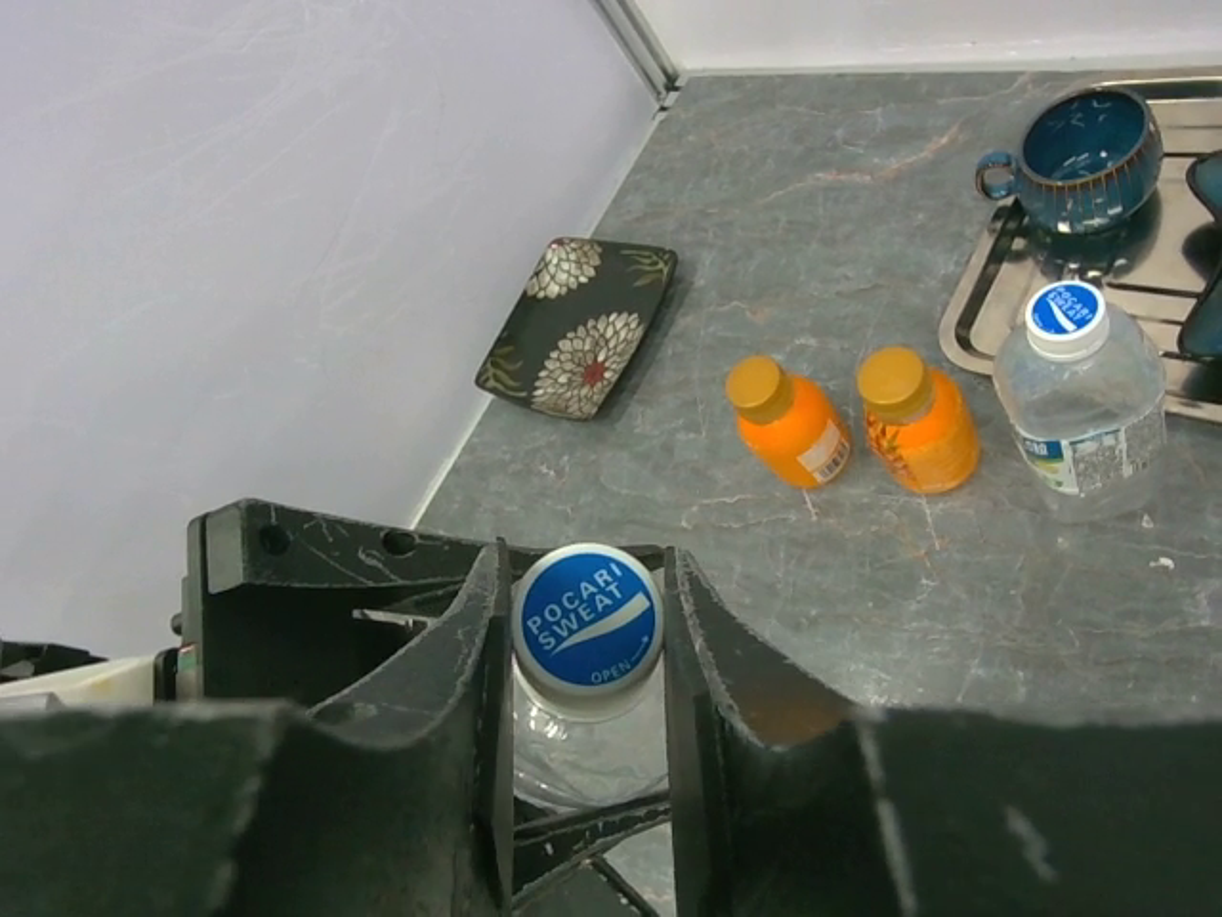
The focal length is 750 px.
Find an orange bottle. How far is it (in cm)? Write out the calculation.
Location: (791, 425)
Opposite edges: (754, 453), (819, 388)
Span in the image = √((819 − 754)² + (453 − 388)²) = 92 px
True span ≈ 6.1 cm
Depth = focal length × true span ÷ span in the image = 750 × 6.1 ÷ 92 = 49.7 cm
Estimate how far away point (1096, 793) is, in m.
0.032
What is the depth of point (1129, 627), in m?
0.419
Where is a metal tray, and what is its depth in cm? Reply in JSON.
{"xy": [1152, 266], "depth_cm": 48.9}
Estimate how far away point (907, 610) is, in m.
0.489
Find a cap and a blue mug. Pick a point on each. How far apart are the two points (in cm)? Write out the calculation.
Cap: pixel (1066, 314), depth ≈ 31.2 cm
Blue mug: pixel (1104, 128), depth ≈ 49.5 cm
Offset across the image ≈ 21.3 cm
Depth offset = 49.5 − 31.2 = 18.3 cm
Distance = √(offset across the image² + depth offset²) = √(21.3² + 18.3²) = 28.1 cm
